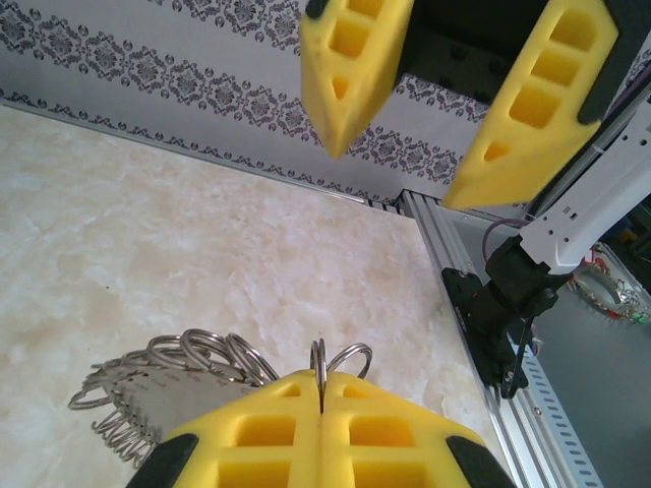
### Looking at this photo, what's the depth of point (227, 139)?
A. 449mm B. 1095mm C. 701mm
C. 701mm

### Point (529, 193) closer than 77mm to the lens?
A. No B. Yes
A. No

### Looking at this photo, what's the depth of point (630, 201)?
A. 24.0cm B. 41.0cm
B. 41.0cm

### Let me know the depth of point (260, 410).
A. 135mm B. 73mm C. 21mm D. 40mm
B. 73mm

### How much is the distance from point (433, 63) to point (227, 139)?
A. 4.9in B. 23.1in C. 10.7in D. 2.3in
B. 23.1in

